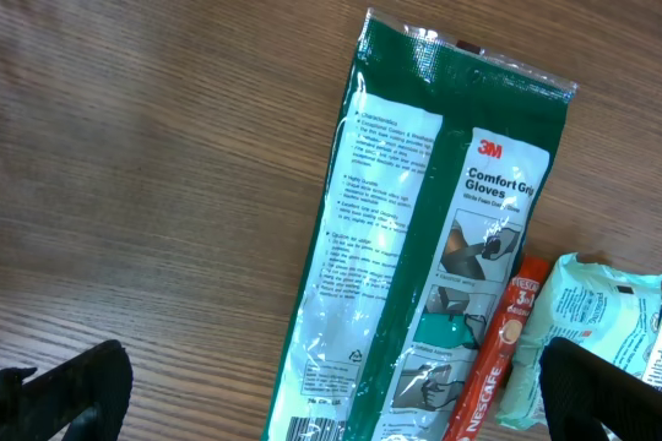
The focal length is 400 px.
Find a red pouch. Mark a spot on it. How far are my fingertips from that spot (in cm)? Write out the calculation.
Where the fingertips would meet: pixel (334, 362), depth ≈ 9.5 cm
Red pouch: pixel (490, 366), depth ≈ 25.3 cm
Forward = object depth - fingertip depth = 25.3 - 9.5 = 15.8 cm
Right of the fingertips ≈ 9.8 cm
Down from the fingertips ≈ 5.9 cm
Distance = √(forward² + right² + down²) = √(15.8² + 9.8² + 5.9²) = 19.5 cm
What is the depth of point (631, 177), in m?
0.264
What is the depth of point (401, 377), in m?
0.250
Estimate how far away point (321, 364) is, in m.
0.240
